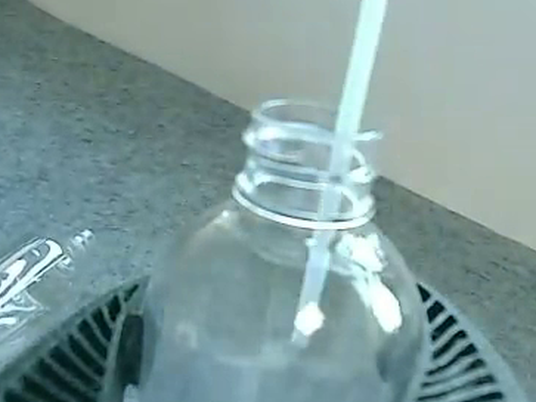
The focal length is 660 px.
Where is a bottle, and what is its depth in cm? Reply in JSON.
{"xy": [272, 401], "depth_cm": 10.7}
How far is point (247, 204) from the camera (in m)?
0.113
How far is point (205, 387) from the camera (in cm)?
11.0
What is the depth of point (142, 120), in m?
0.506
